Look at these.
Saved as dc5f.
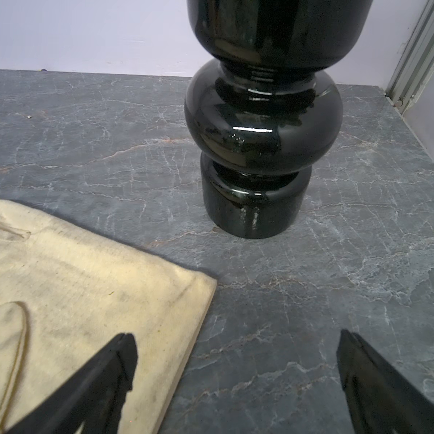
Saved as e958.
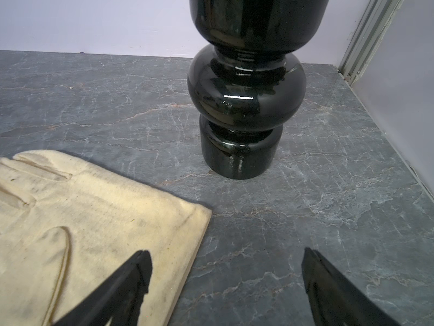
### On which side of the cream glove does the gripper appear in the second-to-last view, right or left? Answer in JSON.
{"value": "right"}

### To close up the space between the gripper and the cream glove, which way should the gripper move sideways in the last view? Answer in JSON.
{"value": "left"}

